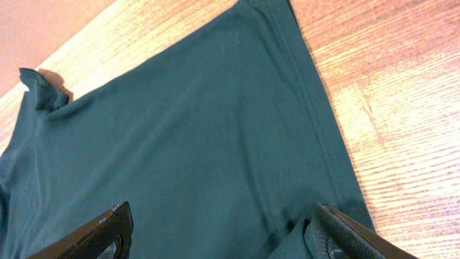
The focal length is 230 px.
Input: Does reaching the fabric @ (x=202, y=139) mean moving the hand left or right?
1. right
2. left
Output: 2.
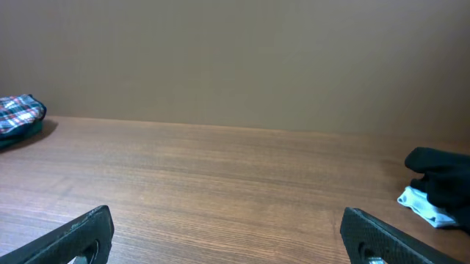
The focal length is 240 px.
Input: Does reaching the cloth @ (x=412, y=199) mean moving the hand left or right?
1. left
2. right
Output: 2.
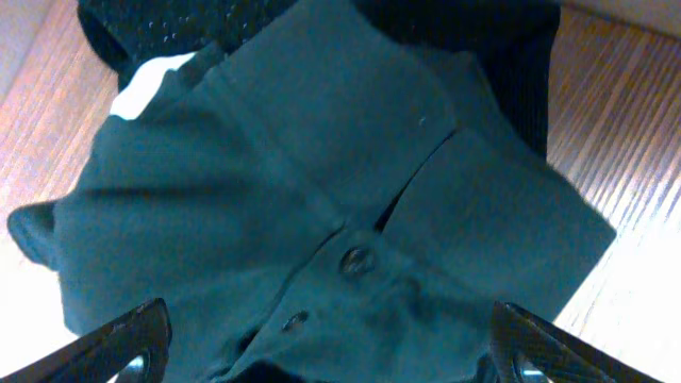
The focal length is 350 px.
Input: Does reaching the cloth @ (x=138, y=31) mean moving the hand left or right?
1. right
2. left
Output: 2.
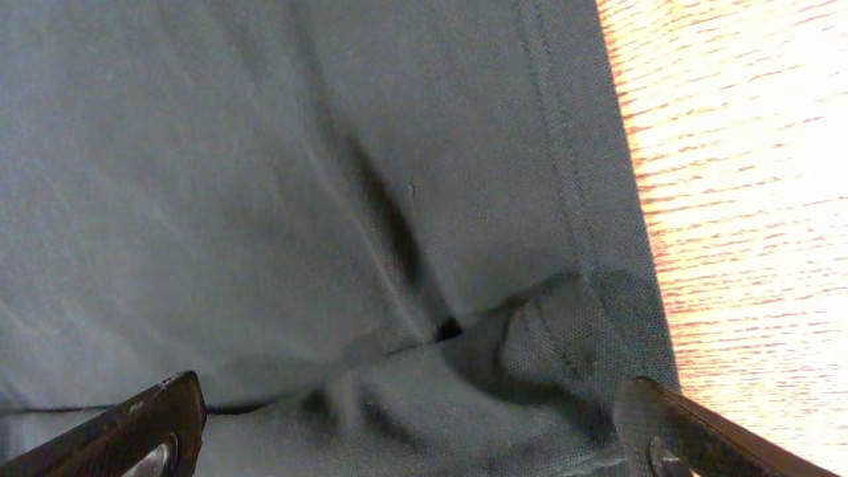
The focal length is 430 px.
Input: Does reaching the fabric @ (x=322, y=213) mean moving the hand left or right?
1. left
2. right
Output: 1.
